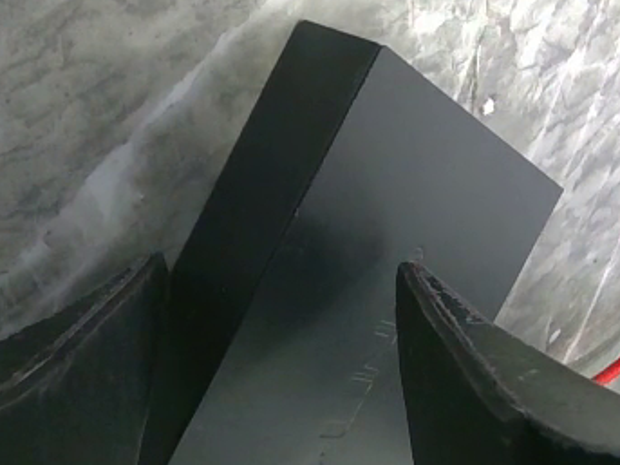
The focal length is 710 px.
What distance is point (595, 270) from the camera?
1.033 feet

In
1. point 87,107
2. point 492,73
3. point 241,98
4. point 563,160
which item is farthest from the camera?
point 563,160

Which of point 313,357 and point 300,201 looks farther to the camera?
point 313,357

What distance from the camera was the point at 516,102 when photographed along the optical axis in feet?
0.72

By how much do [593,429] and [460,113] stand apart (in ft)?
0.33

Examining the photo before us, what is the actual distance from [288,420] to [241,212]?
0.05 m

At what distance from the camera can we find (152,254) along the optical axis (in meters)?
0.15

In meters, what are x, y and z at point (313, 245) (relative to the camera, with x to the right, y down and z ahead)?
(0.001, 0.002, 0.143)

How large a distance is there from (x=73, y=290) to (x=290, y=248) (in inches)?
1.75

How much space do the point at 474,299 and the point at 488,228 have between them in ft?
0.07

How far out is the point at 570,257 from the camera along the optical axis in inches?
11.45

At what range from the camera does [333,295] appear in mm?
153

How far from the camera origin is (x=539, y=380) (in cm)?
8.6

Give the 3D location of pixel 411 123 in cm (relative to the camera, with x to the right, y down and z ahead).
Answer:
(2.1, -2.3, 14.7)

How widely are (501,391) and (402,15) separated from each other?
11.4 centimetres

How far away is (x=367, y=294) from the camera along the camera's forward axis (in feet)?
0.53

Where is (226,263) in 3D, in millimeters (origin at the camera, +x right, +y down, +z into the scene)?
(-17, 6, 145)

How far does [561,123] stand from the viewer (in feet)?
0.80

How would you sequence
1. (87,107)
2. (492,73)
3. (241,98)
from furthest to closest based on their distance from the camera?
1. (492,73)
2. (241,98)
3. (87,107)

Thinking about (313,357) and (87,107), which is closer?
(87,107)

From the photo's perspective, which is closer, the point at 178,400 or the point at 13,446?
the point at 13,446

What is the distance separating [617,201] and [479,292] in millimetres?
142

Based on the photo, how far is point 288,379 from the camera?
0.510 feet
